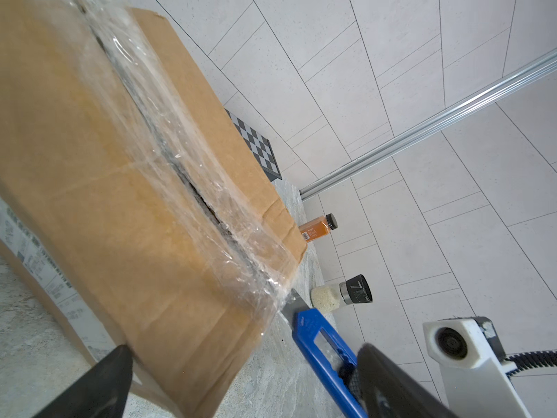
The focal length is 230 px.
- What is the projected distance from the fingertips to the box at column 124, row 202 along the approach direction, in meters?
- Close to 0.030m.
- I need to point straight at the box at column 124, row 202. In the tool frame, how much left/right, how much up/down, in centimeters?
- It's 4.9cm to the left and 5.1cm up.
